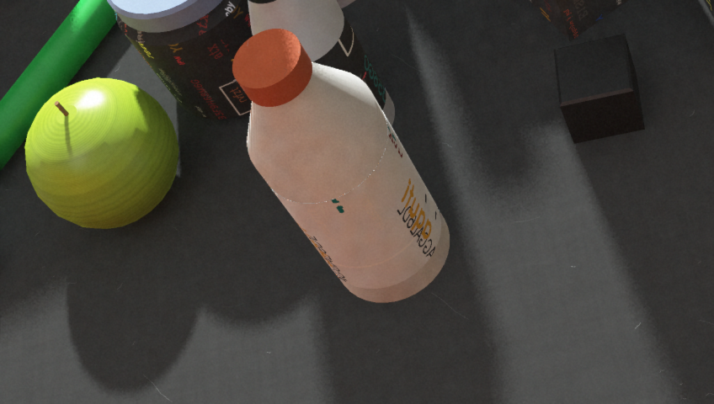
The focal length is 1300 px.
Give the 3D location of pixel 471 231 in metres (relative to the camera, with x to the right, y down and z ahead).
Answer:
(0.057, 0.015, 0.642)

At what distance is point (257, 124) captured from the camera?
1.795 ft

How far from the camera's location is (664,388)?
0.566 m

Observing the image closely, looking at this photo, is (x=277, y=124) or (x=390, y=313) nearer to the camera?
(x=277, y=124)

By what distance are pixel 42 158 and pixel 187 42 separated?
9.6cm

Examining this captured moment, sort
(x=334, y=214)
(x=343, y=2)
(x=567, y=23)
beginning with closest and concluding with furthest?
(x=334, y=214) → (x=567, y=23) → (x=343, y=2)

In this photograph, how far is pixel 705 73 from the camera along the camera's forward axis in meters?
0.643

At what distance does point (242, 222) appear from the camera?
2.280 feet

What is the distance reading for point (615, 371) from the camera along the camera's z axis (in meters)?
0.578

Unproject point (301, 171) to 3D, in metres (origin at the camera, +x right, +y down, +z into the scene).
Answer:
(-0.023, -0.013, 0.547)

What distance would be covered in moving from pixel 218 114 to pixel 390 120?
0.334ft

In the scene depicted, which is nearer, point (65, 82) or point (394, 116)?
point (394, 116)

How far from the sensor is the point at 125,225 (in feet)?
2.371

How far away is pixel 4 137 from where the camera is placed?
765 millimetres

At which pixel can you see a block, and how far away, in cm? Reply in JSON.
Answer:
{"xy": [599, 88], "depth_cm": 61.7}

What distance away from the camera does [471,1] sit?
2.363ft

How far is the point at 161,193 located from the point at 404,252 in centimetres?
15.6

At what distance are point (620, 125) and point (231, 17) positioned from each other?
0.676 feet
